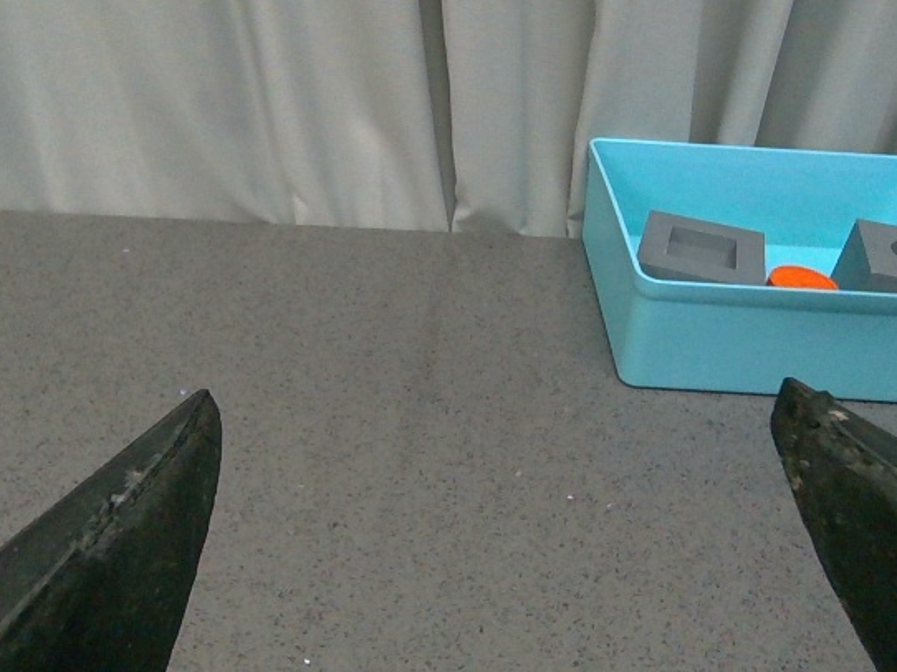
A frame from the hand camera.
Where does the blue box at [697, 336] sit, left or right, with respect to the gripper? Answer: Right, judging by the image.
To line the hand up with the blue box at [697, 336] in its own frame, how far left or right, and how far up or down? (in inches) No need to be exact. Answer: The gripper should go 7 inches right and 8 inches down.
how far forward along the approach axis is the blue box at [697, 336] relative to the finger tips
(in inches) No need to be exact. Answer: 12 inches.
